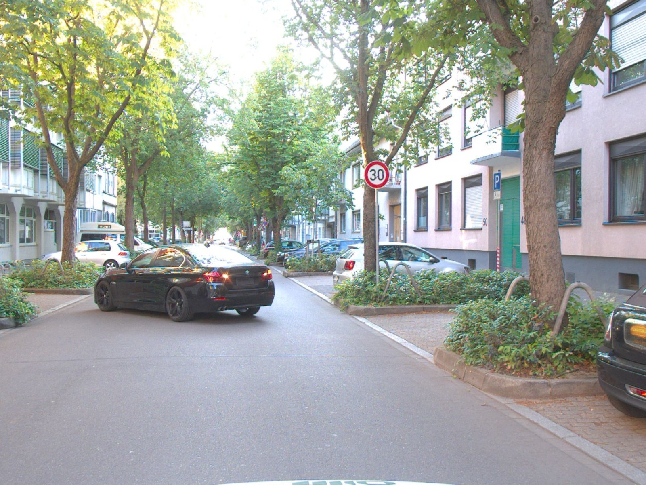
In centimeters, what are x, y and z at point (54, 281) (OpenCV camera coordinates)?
(-785, 107, 1893)

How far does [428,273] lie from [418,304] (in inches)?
75.9

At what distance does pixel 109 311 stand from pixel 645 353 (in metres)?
11.7

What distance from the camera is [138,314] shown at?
13.7 m

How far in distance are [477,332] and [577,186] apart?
11855 mm

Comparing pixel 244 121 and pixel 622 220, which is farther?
pixel 244 121

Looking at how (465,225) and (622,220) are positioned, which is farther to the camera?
(465,225)

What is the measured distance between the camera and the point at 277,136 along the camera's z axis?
1519 inches

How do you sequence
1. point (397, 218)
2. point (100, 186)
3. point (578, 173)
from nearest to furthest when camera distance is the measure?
point (578, 173), point (397, 218), point (100, 186)

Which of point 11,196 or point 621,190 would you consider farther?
point 11,196

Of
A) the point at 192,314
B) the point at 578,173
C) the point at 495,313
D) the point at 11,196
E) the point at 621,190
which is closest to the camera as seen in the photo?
the point at 495,313

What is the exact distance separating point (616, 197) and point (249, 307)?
966cm

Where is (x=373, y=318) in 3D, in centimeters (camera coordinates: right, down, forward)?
(103, 148, 1335)

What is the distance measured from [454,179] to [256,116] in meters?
15.4

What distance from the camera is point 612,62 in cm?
688

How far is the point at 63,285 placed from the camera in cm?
1888

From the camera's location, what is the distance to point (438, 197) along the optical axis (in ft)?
95.7

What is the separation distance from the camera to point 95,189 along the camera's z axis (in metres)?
53.9

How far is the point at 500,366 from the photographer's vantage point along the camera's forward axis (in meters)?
7.14

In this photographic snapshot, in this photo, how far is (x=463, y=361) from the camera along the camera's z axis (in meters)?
7.59

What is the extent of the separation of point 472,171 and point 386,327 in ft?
47.0

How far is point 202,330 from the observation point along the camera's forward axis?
11.1 metres

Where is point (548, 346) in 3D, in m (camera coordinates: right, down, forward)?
(2.32, 1.02, 6.75)
